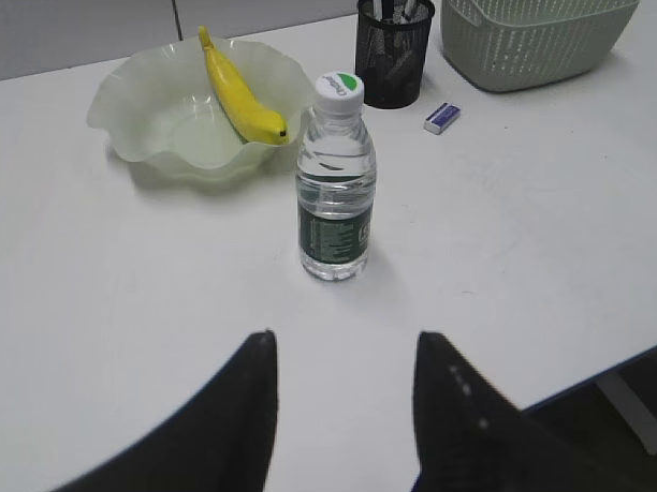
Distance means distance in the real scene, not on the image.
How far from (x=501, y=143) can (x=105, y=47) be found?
477mm

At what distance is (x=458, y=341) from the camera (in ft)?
1.32

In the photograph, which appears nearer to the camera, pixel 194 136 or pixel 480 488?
pixel 480 488

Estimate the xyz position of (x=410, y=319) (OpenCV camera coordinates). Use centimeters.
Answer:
(6.4, 5.8, 41.3)

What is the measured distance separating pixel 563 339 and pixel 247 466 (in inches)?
14.55

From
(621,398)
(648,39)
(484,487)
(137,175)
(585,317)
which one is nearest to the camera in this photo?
(484,487)

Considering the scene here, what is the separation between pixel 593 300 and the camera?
42.8 cm

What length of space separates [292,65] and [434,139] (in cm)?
16.9

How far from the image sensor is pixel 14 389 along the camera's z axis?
374 millimetres

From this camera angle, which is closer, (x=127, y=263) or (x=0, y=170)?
(x=127, y=263)

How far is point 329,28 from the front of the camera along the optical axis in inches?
27.88

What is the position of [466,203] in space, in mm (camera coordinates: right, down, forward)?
(130, -41, 497)

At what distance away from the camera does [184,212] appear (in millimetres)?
484

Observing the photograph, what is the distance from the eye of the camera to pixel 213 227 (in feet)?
1.55

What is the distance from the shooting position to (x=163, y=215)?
480 mm

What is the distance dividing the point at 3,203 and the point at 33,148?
0.08 m

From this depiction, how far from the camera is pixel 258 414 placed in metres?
0.10

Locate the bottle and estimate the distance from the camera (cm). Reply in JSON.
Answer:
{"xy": [336, 189], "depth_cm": 35.5}
